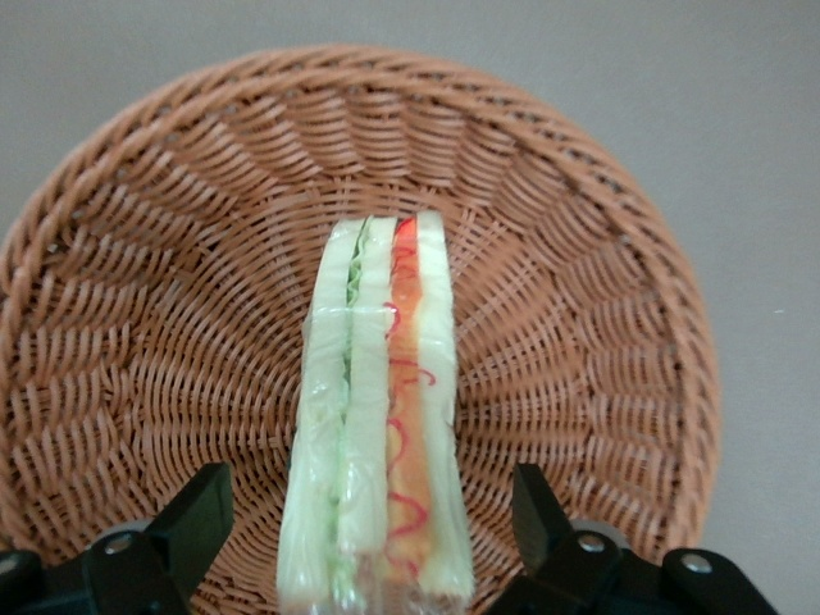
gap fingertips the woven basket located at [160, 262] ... 0.141 m
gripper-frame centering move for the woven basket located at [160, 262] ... left: 0.102 m, then up: 0.065 m
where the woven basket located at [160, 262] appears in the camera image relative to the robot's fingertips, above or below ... above
